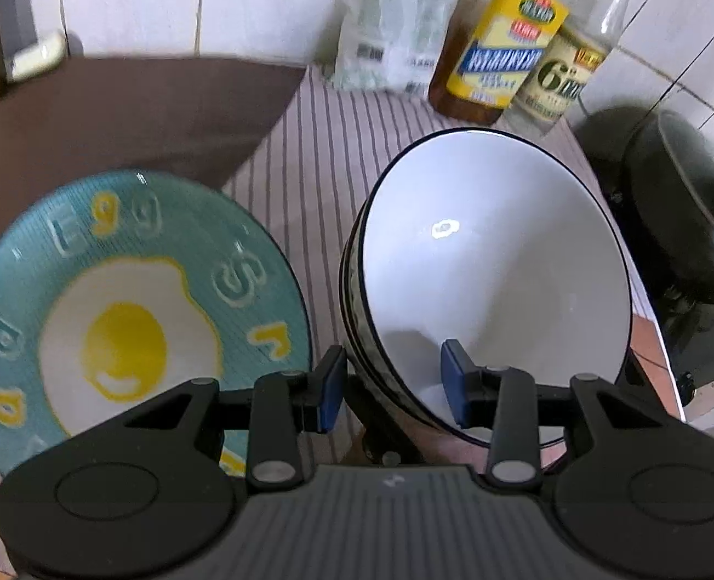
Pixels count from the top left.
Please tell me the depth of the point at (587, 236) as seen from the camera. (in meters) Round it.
In camera coordinates, the point at (587, 236) has a depth of 0.15 m.
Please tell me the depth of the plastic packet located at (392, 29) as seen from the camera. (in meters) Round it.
In camera coordinates, the plastic packet located at (392, 29) has a depth of 0.31 m.
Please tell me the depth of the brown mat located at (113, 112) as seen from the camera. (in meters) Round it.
In camera coordinates, the brown mat located at (113, 112) has a depth of 0.28 m.
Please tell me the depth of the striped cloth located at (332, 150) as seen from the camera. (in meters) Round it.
In camera coordinates, the striped cloth located at (332, 150) has a depth of 0.32 m.
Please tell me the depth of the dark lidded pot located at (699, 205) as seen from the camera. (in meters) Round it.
In camera coordinates, the dark lidded pot located at (699, 205) has a depth of 0.31 m.
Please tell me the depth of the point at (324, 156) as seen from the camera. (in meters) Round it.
In camera coordinates, the point at (324, 156) has a depth of 0.32 m.
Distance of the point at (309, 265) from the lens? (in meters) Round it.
The estimated depth of the point at (309, 265) from the camera is 0.27 m.
